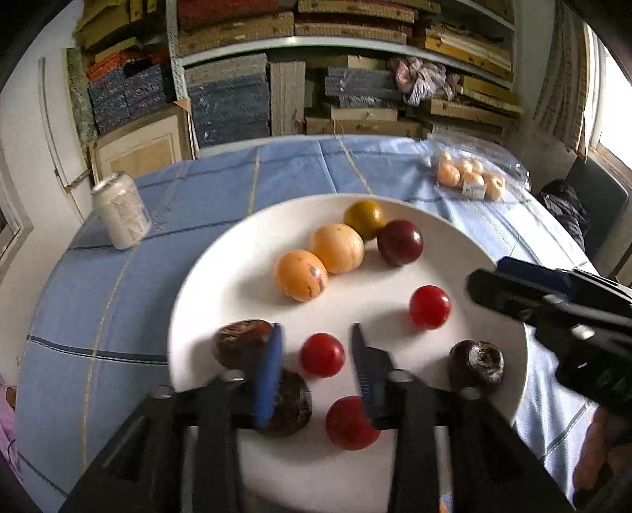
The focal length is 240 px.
Discarding the one that sits higher in the picture, which of the dark red fruit seen at (x=400, y=241) or the small red fruit seen at (x=321, y=357) is kept? The small red fruit
Zoomed in at the bottom of this image and scrolling up, which of the small red fruit seen at (x=321, y=357) or the dark red fruit seen at (x=400, y=241) comes into view first? The small red fruit
